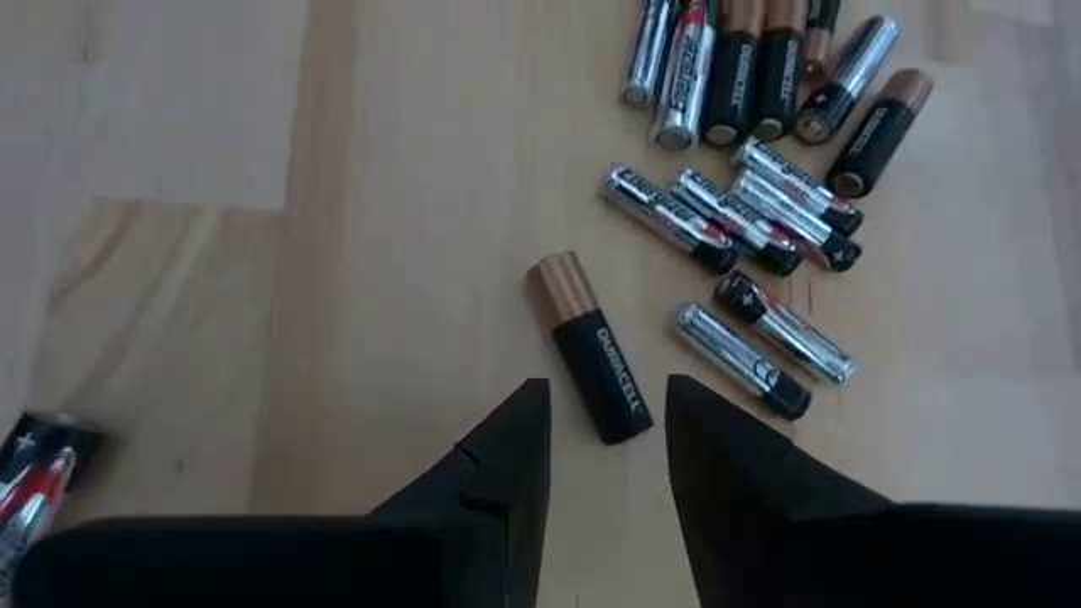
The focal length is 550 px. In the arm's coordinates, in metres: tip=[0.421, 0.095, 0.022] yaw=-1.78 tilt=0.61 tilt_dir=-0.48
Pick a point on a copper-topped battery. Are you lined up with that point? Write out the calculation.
Copper-topped battery: at (590, 348)
Going straight down, the gripper lands at: (562, 406)
Gap right in the picture ≈ 0.005 m
Gap up in the picture ≈ 0.013 m
Picture right, in the arm's axes = (cos(yaw), sin(yaw)) = (cos(-1.78), sin(-1.78)) = (-0.208, -0.978)
Picture up, in the arm's axes = (-sin(yaw), cos(yaw)) = (0.978, -0.208)
Move = gap right · picture right + gap up · picture up = 0.005 · (-0.208, -0.978) + 0.013 · (0.978, -0.208) = (0.012, -0.008) m
Target = tip + move = (0.421, 0.095) + (0.012, -0.008) = (0.433, 0.087) m
Length of the move = √(0.012² + (-0.008)²) = 0.014 m
Lined up (within 0.02 m)? 0.014 < 0.02, so yes
